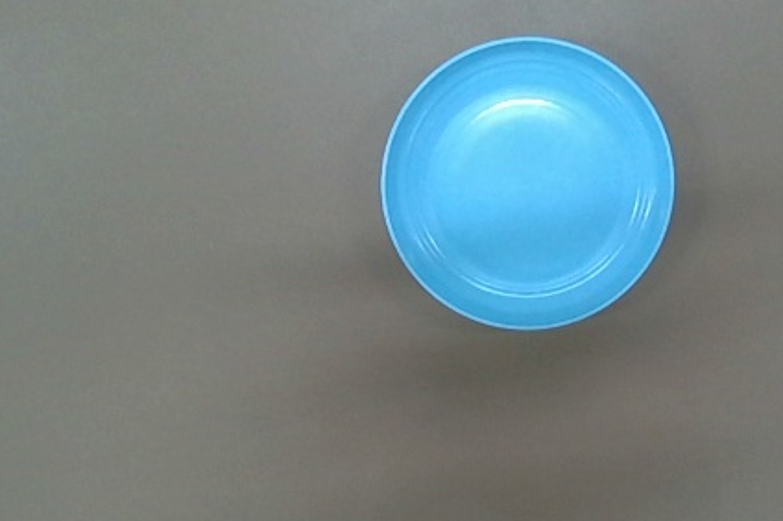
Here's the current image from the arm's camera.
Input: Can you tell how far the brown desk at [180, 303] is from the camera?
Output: Approximately 53.2 centimeters.
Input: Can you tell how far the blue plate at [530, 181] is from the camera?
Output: Approximately 50.1 centimeters.
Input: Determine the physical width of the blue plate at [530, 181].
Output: I'd put it at 19.8 centimeters.
